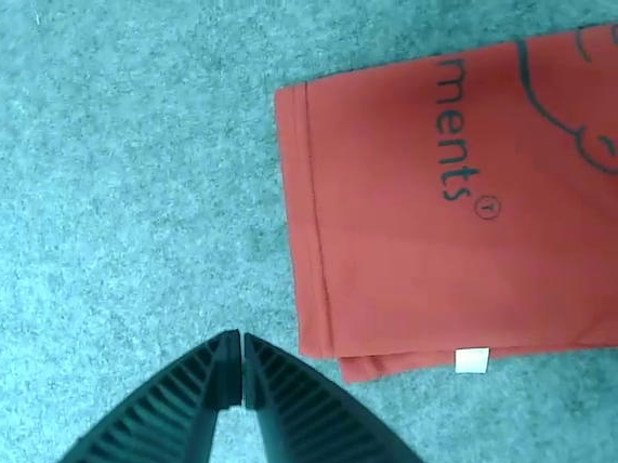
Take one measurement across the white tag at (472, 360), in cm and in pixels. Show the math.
Real span ~ 1.6 cm
Edges: (455, 360), (488, 360)
Span in the image = 488 - 455 = 33 px
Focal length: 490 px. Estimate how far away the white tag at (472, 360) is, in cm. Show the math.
Distance = focal length * real span / span in the image = 490 * 1.6 / 33 = 23.8 cm
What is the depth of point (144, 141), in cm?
28.1
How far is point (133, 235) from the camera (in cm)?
28.8
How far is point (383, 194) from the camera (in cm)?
21.9
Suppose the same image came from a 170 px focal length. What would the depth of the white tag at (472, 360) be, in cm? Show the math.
Distance = focal length * real span / span in the image = 170 * 1.6 / 33 = 8.2 cm
